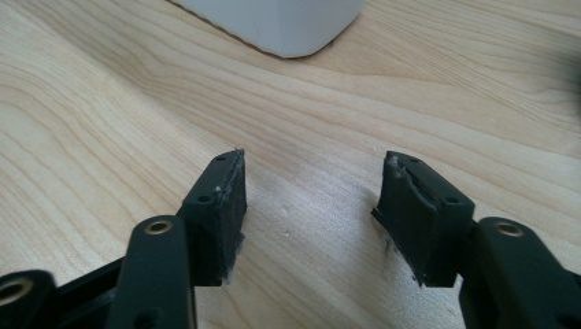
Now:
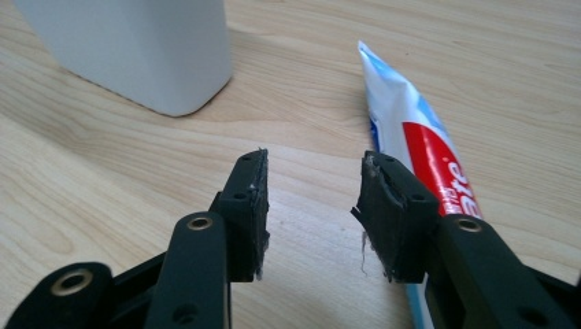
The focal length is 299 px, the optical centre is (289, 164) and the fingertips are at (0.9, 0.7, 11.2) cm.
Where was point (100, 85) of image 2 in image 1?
[181, 6]
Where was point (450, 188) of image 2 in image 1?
out of view
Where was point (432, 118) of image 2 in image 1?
out of view
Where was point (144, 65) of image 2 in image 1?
out of view
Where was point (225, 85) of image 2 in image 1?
[351, 23]
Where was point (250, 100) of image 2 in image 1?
[388, 48]
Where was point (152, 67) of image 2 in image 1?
out of view
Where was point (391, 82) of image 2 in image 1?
out of view
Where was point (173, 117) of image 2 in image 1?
[280, 58]
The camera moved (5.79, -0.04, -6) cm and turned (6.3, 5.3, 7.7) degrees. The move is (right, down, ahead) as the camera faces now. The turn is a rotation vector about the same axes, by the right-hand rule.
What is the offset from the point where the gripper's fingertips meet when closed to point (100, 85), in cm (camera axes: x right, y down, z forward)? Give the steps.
Same point in image 1: (181, 6)
Lens distortion: small
With the camera's turn undone = (181, 6) rotated by (-6.3, -5.3, -7.7) degrees = (137, 58)
Disparity in x = 137 − 100 = 37 px
Pixels from centre = 137 − 289 = -152 px
Depth = (focal length × move right − pixels from centre × move ahead) / disparity = (299 × 5.79 − (-152) × (-6)) / 37 = (1731.21 − 912) / 37 = 819.21 / 37 = 22.1 cm
Right of the camera = (x − centre x) × depth / focal length = (100 − 289) × 22.1 / 299 = -14.0 cm
Down from the camera = (y − centre y) × depth / focal length = (85 − 164) × 22.1 / 299 = -5.8 cm
From the fingertips = (right, down, depth) − fingertips = (-14.0, -5.8, 22.1) − (0.9, 0.7, 11.2) = (-14.9, -6.5, 10.9) cm
Between the fingers? no
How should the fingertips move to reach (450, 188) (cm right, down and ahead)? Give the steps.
Same point in image 1: out of view, so can't triangulate
Estimated depth ≈ 13.1 cm
Right of the camera = (x − centre x) × depth / focal length = (450 − 289) × 13.1 / 299 = 7.1 cm
Down from the camera = (y − centre y) × depth / focal length = (188 − 164) × 13.1 / 299 = 1.1 cm
From the fingertips = (right, down, depth) − fingertips = (7.1, 1.1, 13.1) − (0.9, 0.7, 11.2) = (6.2, 0.4, 1.9) cm
Between the fingers? no
